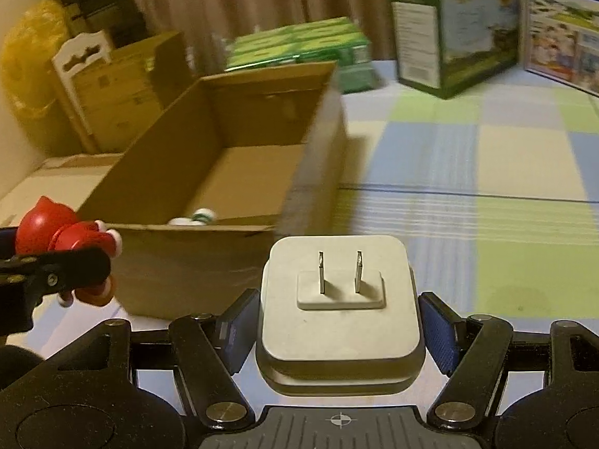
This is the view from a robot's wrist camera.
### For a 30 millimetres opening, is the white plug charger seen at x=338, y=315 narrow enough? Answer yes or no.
No

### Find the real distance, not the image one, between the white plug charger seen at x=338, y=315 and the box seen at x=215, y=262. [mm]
190

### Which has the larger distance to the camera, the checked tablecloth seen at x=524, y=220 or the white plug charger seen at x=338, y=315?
checked tablecloth

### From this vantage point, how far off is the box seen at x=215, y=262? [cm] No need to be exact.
28

